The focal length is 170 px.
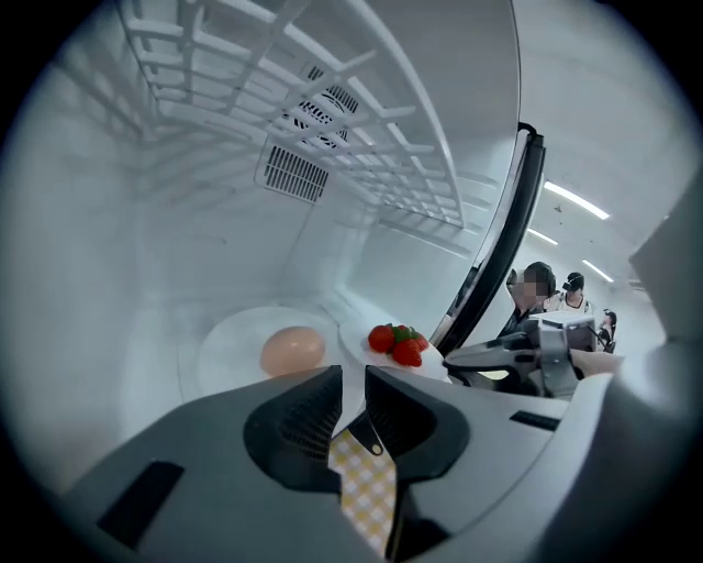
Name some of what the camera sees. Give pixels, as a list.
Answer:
- white wire shelf (361, 142)

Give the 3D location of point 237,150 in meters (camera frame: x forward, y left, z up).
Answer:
(0.128, 0.125, 0.144)

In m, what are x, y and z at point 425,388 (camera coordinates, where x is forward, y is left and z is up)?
(0.071, -0.036, -0.053)

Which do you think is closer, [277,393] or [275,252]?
[277,393]

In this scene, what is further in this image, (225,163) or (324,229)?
(324,229)

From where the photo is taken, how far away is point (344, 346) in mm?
186

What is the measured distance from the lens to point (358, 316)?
0.294 metres

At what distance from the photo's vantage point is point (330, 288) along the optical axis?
13.28 inches

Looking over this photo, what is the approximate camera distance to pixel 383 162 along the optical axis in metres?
0.134

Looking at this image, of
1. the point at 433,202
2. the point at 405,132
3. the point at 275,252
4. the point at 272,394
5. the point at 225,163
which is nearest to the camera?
the point at 272,394

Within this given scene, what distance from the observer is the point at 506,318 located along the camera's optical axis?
228 mm

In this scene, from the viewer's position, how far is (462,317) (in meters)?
0.251

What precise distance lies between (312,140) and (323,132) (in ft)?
0.096

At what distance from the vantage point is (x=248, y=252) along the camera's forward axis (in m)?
0.195

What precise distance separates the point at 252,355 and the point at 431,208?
28.0cm

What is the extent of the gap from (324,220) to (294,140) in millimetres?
133

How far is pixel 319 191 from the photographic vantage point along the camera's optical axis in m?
0.226

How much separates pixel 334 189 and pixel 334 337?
219 mm
